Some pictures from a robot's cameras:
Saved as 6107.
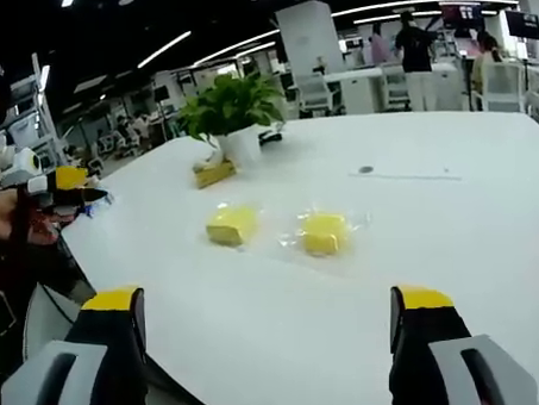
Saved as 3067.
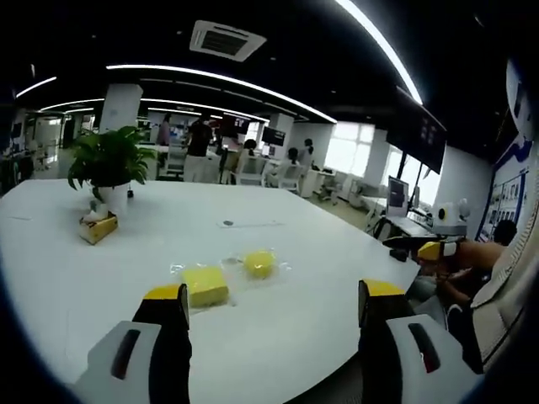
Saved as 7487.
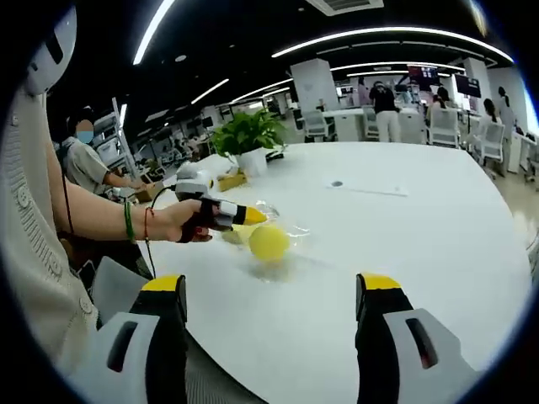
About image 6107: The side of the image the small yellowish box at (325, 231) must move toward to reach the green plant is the left.
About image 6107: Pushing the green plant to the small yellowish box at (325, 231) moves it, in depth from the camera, closer
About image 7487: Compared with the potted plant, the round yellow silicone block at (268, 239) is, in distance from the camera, closer.
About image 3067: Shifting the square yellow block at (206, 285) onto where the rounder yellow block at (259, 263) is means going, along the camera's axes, 0.095 meters right, 0.011 meters up and 0.125 meters forward.
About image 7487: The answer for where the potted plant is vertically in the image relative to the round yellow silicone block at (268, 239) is up.
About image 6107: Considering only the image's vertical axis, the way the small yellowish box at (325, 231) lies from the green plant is down.
